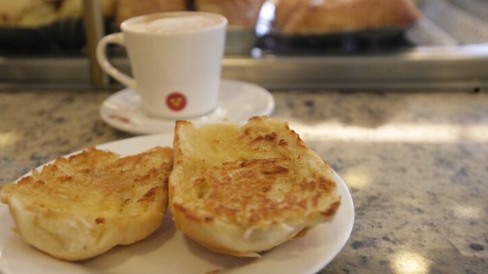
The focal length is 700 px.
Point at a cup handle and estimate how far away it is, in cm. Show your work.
Pixel: (107, 64)
Endpoints: (104, 37), (132, 88)
Size in the image = sqrt((132 - 104)**2 + (88 - 37)**2) = 58 px
Physical size ~ 5.0 cm
Depth = focal length * physical size / size in the image = 700 * 5.0 / 58 = 60.3 cm
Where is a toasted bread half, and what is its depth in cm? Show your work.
Pixel: (90, 202)
Endpoints: (13, 219), (166, 183)
Size in the image = sqrt((166 - 13)**2 + (219 - 183)**2) = 157 px
Physical size ~ 9.2 cm
Depth = focal length * physical size / size in the image = 700 * 9.2 / 157 = 41.0 cm
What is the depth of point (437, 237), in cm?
43.5
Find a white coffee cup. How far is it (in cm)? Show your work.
Pixel: (171, 60)
Endpoints: (99, 41), (220, 74)
Size in the image = sqrt((220 - 99)**2 + (74 - 41)**2) = 125 px
Physical size ~ 10.1 cm
Depth = focal length * physical size / size in the image = 700 * 10.1 / 125 = 56.6 cm
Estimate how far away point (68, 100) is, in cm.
65.3
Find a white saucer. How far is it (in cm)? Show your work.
Pixel: (226, 108)
Endpoints: (101, 117), (272, 100)
Size in the image = sqrt((272 - 101)**2 + (117 - 100)**2) = 172 px
Physical size ~ 14.5 cm
Depth = focal length * physical size / size in the image = 700 * 14.5 / 172 = 59.0 cm
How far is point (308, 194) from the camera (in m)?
0.394
